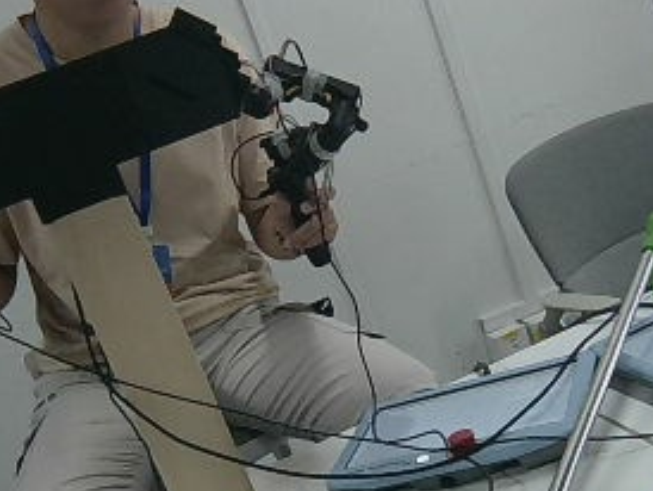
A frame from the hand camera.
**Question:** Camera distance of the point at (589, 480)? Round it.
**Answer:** 1.05 meters

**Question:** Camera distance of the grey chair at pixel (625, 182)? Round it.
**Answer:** 2.23 meters

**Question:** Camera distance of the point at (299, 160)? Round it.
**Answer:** 1.37 meters

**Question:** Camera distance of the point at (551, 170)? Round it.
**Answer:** 2.17 meters

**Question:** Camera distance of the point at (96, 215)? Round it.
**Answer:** 1.25 meters

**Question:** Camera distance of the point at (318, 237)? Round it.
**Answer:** 1.54 meters

